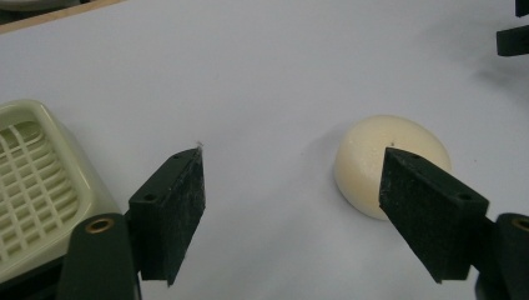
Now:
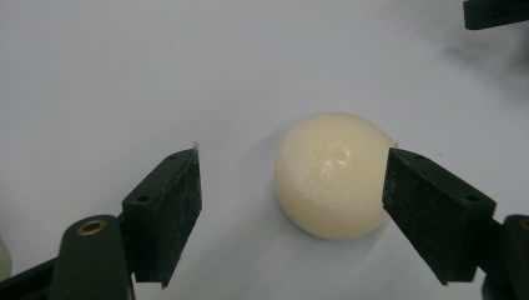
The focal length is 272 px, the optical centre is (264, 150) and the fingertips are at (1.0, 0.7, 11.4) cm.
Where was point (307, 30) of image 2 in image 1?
[353, 50]
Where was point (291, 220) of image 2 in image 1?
[350, 204]
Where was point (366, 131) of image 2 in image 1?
[419, 130]
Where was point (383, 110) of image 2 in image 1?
[427, 119]
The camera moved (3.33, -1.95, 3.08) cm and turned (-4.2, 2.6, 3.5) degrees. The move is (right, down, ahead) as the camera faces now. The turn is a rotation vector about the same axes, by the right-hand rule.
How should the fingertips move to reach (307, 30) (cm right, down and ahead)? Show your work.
Same point in image 1: (353, 50)
Lens distortion: small
With the camera's turn undone = (353, 50) rotated by (4.2, -2.6, -3.5) degrees = (335, 23)
Shift in x = 335 - 307 = 28 px
Pixels from centre = 335 - 264 = 71 px
Depth = (focal length * move right - pixels from centre * move ahead) / shift = (272 * 3.33 - 71 * 3.08) / 28 = (905.76 - 218.68) / 28 = 687.08 / 28 = 24.5 cm
Right of the camera = (x - centre x) * depth / focal length = (307 - 264) * 24.5 / 272 = 3.9 cm
Down from the camera = (y - centre y) * depth / focal length = (30 - 150) * 24.5 / 272 = -10.8 cm
Offset = (right, down, depth) - fingertips = (3.9, -10.8, 24.5) - (1.0, 0.7, 11.4) = (2.9, -11.5, 13.1) cm
Would the fingertips close on that exact spot? no
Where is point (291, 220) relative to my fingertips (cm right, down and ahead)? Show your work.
Same point in image 1: (350, 204)
Lens distortion: small
With the camera's turn undone = (350, 204) rotated by (4.2, -2.6, -3.5) degrees = (338, 178)
Shift in x = 338 - 291 = 47 px
Pixels from centre = 338 - 264 = 74 px
Depth = (focal length * move right - pixels from centre * move ahead) / shift = (272 * 3.33 - 74 * 3.08) / 47 = (905.76 - 227.92) / 47 = 677.84 / 47 = 14.4 cm
Right of the camera = (x - centre x) * depth / focal length = (291 - 264) * 14.4 / 272 = 1.4 cm
Down from the camera = (y - centre y) * depth / focal length = (220 - 150) * 14.4 / 272 = 3.7 cm
Offset = (right, down, depth) - fingertips = (1.4, 3.7, 14.4) - (1.0, 0.7, 11.4) = (0.4, 3.0, 3.0) cm
Would the fingertips close on that exact spot? no
